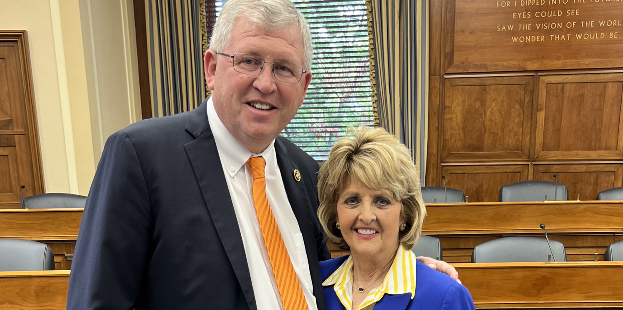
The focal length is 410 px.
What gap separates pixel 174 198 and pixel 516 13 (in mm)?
5445

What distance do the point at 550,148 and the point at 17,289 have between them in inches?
228

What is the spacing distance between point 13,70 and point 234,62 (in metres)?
4.89

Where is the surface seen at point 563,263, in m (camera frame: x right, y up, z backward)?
(1.33, -0.57, -2.17)

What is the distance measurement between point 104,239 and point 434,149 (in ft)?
16.7

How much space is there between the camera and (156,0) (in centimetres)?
539

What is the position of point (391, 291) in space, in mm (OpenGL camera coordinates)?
(250, -427, -1285)

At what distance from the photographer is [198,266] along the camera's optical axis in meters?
1.02

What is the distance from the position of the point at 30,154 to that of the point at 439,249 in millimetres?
4733

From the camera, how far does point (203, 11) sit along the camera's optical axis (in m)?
5.47

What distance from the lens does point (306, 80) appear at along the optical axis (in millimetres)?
1229

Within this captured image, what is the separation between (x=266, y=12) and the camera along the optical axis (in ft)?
3.41

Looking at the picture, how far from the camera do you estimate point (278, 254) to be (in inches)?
46.2

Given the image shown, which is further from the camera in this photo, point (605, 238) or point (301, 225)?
point (605, 238)

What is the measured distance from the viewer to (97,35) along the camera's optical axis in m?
4.63

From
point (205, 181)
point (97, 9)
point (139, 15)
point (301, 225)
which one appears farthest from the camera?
point (139, 15)

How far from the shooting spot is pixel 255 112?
107 centimetres

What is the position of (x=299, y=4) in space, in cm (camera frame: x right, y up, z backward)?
(-16, 204, -552)

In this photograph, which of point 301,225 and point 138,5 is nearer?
point 301,225

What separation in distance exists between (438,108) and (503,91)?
83 cm

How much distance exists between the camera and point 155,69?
218 inches

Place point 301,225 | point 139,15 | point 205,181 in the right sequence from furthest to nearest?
point 139,15, point 301,225, point 205,181

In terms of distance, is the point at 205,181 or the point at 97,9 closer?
the point at 205,181
